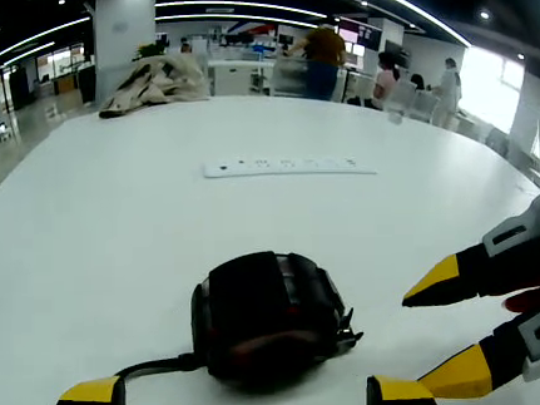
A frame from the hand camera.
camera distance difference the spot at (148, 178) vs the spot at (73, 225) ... 9.8 cm.
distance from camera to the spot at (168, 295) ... 20.1 cm.
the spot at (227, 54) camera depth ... 480.5 cm.
